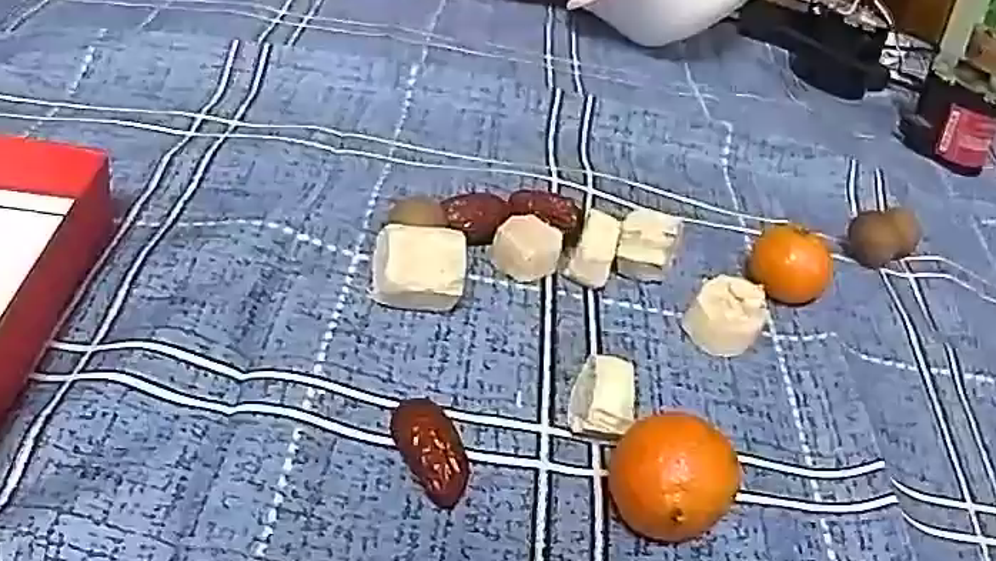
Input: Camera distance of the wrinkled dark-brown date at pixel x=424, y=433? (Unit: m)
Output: Around 0.234 meters.
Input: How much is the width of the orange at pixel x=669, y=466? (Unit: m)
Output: Around 0.034 meters.
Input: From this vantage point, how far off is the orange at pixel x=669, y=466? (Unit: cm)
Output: Around 21.3 centimeters.
